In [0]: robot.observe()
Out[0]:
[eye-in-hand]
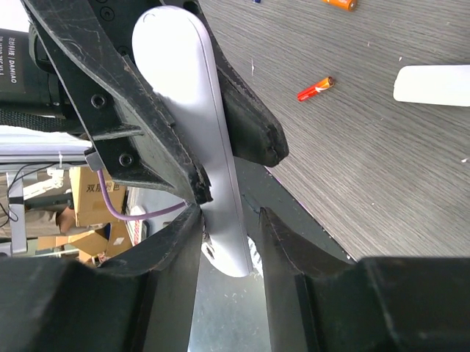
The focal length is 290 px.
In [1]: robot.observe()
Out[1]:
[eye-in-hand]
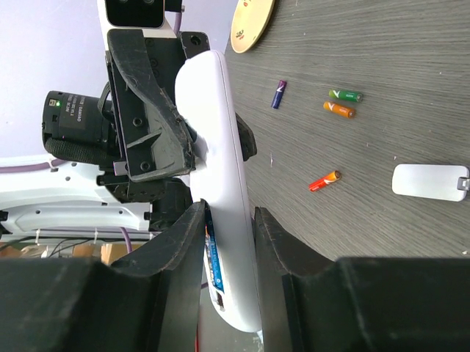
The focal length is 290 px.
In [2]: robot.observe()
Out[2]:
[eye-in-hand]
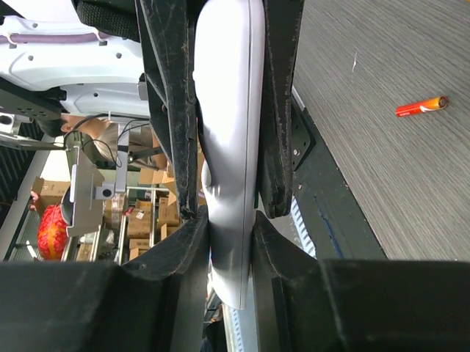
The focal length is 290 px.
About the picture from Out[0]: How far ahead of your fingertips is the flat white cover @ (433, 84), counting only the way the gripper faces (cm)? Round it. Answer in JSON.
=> {"result_cm": 10}
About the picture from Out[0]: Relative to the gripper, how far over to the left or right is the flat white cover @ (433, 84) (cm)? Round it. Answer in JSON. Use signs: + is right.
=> {"right_cm": 15}
